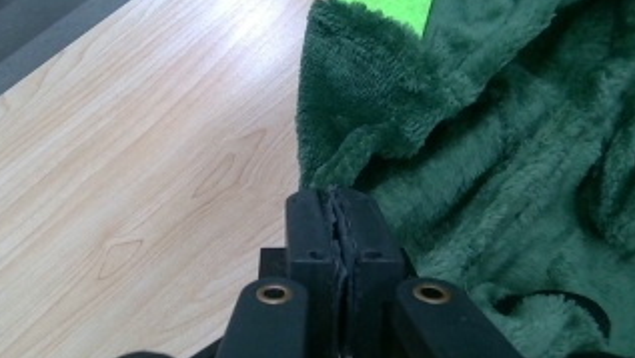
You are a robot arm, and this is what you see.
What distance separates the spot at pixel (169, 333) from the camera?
About 21.1 cm.
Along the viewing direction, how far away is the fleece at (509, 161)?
About 13.7 cm.
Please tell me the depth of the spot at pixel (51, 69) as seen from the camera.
About 32.2 cm.
